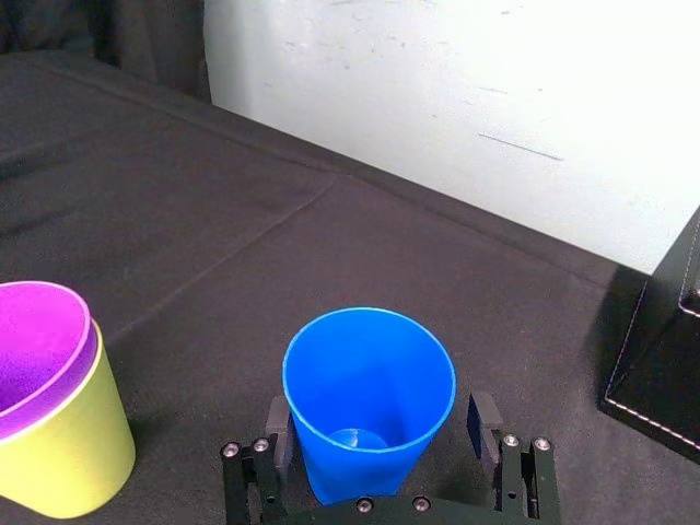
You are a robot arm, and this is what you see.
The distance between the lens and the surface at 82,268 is 0.31 m.
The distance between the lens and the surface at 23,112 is 0.49 m.
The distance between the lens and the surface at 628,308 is 0.31 m.
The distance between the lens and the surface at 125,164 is 0.42 m.
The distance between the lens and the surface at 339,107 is 0.76 m.
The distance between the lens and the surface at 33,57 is 0.63 m.
